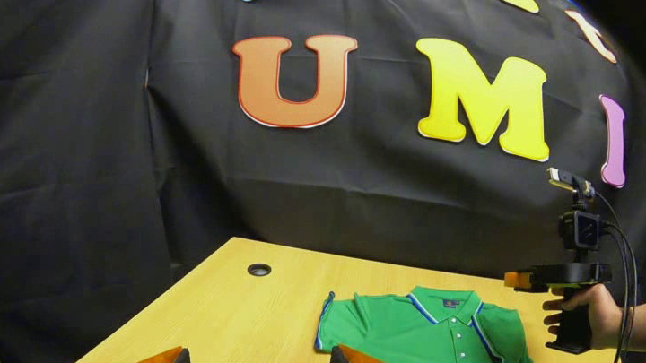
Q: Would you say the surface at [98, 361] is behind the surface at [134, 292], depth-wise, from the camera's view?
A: No
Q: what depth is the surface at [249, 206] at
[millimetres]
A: Approx. 676 mm
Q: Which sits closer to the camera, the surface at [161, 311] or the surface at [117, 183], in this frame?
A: The surface at [161, 311]
